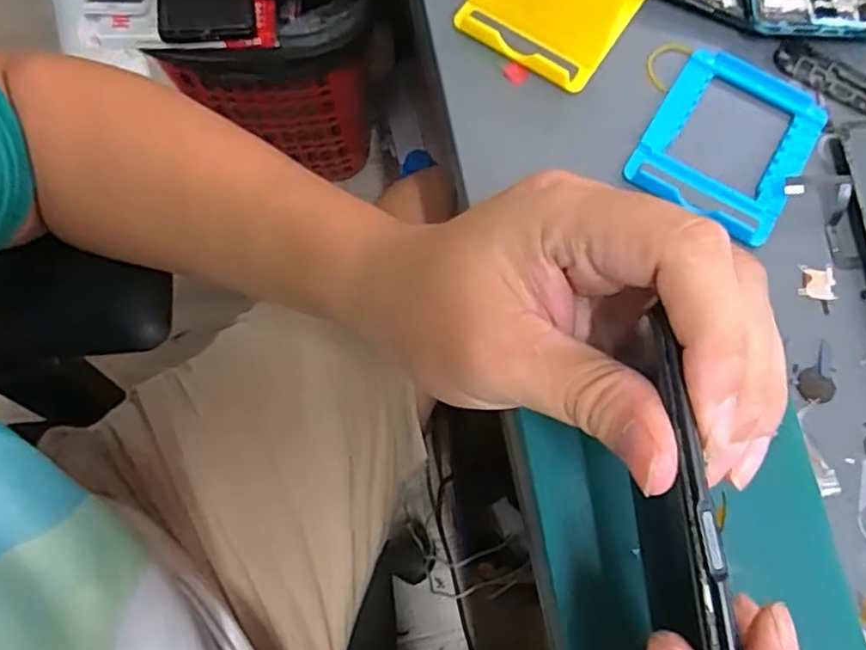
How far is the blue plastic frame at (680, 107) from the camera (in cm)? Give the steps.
Endpoints: (762, 69), (687, 209)
Actual size: about 7.4 cm
Size in the image = sqrt((762 - 687)^2 + (209 - 69)^2) = 159 px
Focal length: about 670 px
Depth = focal length * actual size / size in the image = 670 * 7.4 / 159 = 31.2 cm
